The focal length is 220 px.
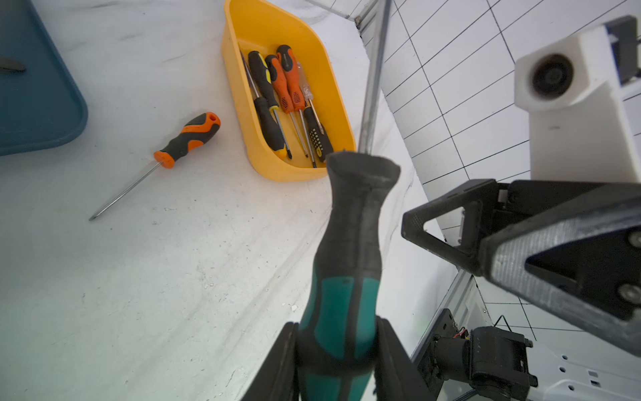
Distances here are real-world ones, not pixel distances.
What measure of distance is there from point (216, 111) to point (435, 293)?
1.743 feet

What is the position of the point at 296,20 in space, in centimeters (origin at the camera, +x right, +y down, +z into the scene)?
(-5.2, -25.5, 33.8)

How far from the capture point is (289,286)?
29.0cm

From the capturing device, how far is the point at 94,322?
17.8 centimetres

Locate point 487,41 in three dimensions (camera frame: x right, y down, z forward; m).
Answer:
(0.347, -0.335, 0.503)

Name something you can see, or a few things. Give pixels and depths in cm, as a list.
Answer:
- worktop (156, 277): 20.9 cm

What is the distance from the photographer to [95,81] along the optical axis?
21.9 cm

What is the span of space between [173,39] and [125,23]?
1.74 inches

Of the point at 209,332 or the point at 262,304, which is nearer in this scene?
the point at 209,332

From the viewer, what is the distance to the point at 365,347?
0.232ft

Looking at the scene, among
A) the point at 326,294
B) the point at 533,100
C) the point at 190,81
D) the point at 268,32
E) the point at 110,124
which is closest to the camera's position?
the point at 326,294

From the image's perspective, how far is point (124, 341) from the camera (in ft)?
0.608

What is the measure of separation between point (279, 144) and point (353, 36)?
46.0 cm

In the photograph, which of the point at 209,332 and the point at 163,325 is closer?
the point at 163,325

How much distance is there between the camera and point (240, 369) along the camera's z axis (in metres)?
0.232

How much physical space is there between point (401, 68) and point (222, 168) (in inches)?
23.06

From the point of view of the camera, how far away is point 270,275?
278mm

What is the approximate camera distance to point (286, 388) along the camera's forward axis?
6.8cm
